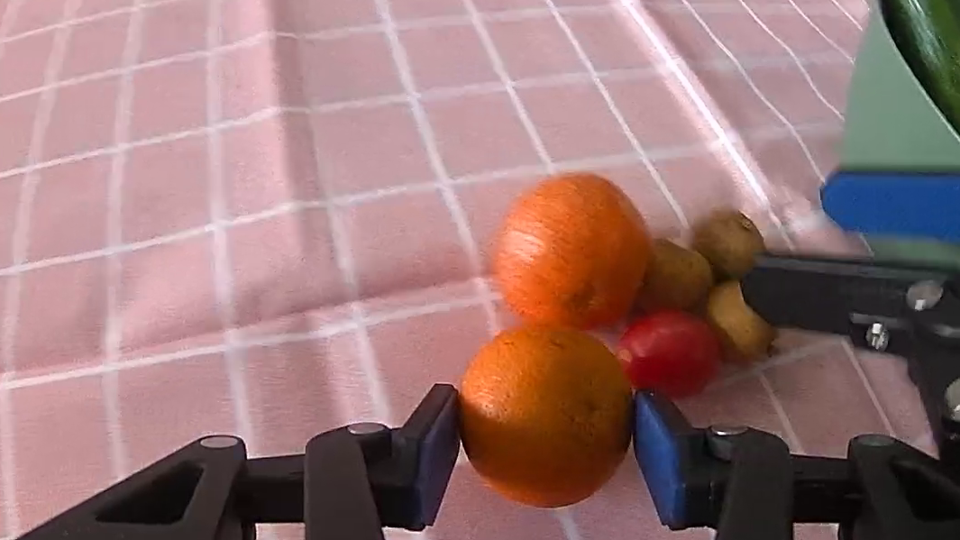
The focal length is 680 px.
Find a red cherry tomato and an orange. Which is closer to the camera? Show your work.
Red cherry tomato: at (668, 352), depth ≈ 18.1 cm
Orange: at (543, 396), depth ≈ 13.5 cm
Comparison: 13.5 < 18.1
Closer to the camera: orange
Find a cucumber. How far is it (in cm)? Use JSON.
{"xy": [938, 50], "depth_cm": 21.1}
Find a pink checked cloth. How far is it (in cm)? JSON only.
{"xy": [178, 156], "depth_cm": 20.9}
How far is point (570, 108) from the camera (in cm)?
26.0
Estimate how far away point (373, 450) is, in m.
0.10
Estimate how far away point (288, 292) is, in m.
0.19
